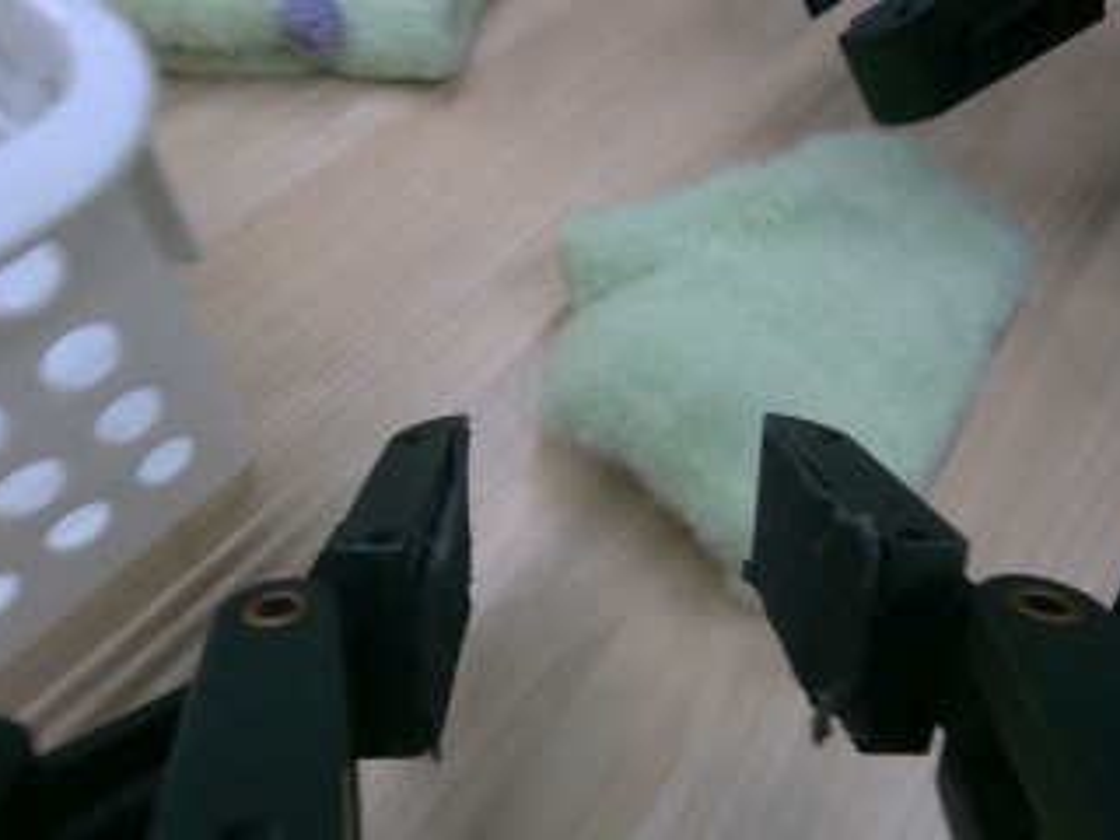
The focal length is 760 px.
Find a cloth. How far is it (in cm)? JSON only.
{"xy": [813, 299], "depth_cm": 13.3}
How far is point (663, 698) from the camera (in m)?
0.128
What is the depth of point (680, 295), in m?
0.130
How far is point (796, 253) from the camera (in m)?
0.145
